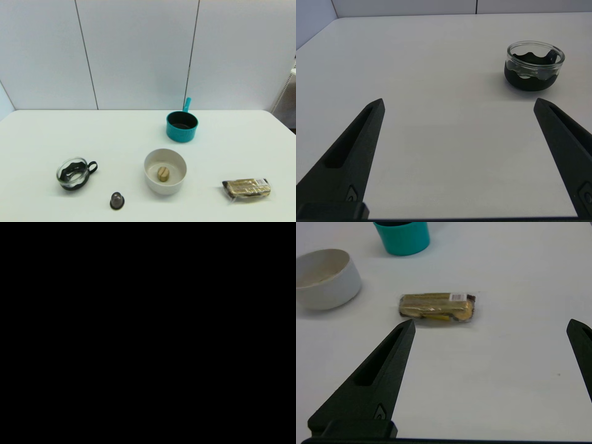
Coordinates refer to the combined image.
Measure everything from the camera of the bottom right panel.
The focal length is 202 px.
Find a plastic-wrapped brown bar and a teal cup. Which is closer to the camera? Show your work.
Plastic-wrapped brown bar: at (437, 306), depth ≈ 29.7 cm
Teal cup: at (403, 237), depth ≈ 41.2 cm
Comparison: 29.7 < 41.2
Closer to the camera: plastic-wrapped brown bar
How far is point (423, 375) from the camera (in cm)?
25.9
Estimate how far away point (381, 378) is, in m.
0.081
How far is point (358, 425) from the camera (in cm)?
6.1
